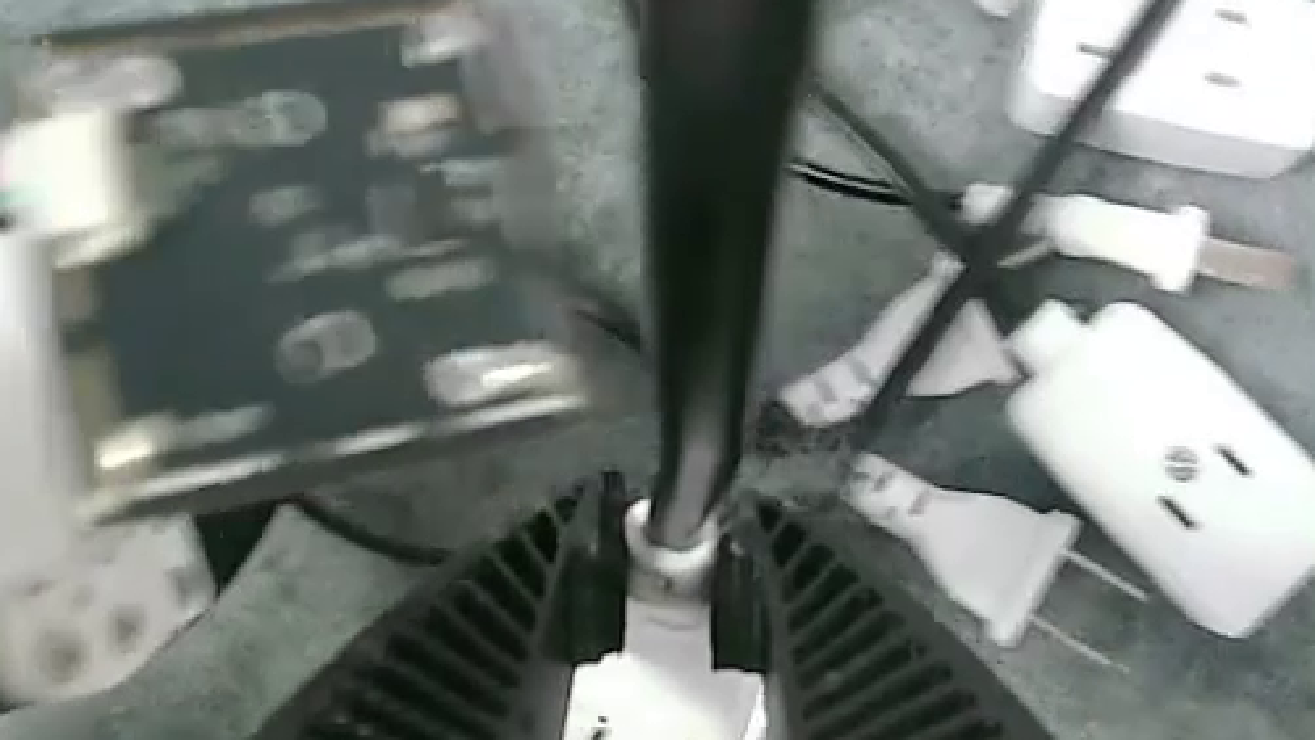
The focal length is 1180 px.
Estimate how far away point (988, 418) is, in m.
0.211
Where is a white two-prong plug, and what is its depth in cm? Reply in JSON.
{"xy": [996, 552], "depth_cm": 20.0}
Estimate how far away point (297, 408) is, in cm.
9.2
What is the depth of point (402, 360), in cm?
9.4
